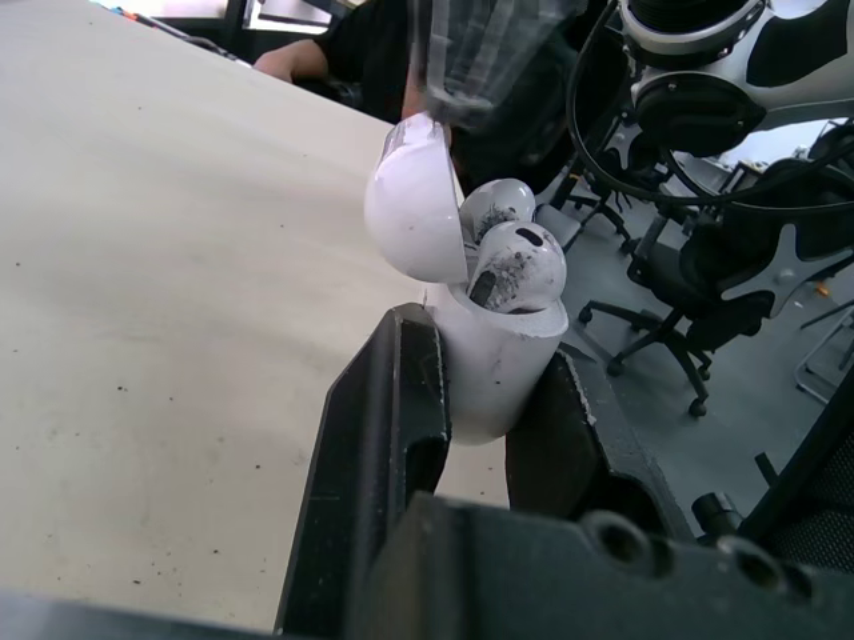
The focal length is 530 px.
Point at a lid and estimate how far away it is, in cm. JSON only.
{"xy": [410, 199], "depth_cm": 7.1}
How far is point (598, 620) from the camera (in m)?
0.04
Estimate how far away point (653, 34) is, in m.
0.27
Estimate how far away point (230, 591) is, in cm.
13.7
